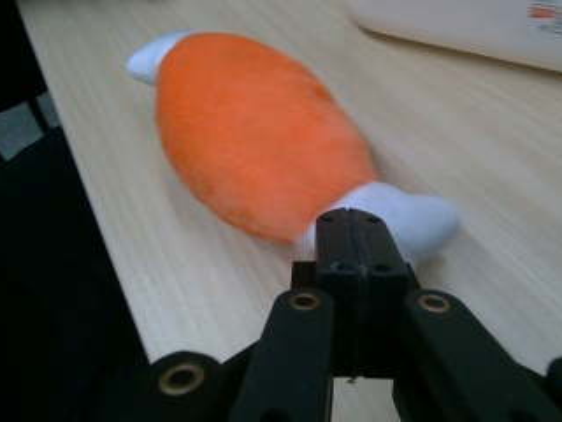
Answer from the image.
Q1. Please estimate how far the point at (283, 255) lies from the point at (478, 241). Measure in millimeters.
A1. 80 millimeters

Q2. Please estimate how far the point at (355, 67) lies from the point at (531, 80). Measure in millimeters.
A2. 91 millimeters

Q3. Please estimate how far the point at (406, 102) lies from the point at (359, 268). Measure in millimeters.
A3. 144 millimeters

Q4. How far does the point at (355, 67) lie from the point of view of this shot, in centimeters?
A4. Maybe 21.6 centimeters.

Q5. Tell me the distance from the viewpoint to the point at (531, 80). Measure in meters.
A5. It's about 0.181 meters away.

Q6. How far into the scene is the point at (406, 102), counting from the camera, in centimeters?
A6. About 19.3 centimeters.

